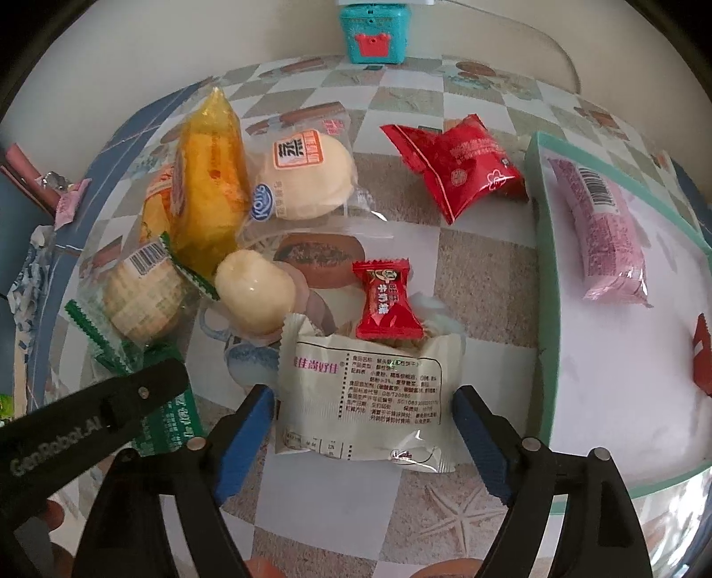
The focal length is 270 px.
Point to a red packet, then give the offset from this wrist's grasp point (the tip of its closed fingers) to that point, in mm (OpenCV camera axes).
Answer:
(453, 169), offset (48, -113, -5)

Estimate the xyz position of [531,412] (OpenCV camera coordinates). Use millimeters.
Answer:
(86, 50, 112)

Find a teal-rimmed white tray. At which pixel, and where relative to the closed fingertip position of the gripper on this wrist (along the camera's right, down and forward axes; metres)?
(544, 266), offset (0.098, -0.062, -0.008)

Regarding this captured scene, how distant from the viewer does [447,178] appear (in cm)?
12.7

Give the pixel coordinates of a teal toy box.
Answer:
(374,31)

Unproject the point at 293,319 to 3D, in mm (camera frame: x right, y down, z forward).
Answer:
(-30, 3, 119)

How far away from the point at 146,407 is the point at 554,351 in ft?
0.576

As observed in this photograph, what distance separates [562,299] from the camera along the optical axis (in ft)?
0.414

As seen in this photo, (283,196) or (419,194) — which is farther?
(419,194)

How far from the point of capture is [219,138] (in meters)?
0.115

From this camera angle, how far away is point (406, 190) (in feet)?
0.523

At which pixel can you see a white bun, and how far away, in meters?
(307, 177), 0.124 meters

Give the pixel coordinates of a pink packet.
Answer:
(610, 231)

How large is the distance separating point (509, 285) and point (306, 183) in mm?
120

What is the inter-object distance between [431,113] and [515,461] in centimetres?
25.3

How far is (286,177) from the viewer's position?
0.121 metres

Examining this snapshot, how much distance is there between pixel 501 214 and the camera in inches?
5.86

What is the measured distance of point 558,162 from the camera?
0.130m

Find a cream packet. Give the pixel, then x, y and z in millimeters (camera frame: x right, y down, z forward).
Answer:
(360,395), at (0, 33, 107)

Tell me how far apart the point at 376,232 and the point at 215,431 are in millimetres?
128

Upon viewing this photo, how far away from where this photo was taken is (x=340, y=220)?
0.512 feet

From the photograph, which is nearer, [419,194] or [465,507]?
[465,507]
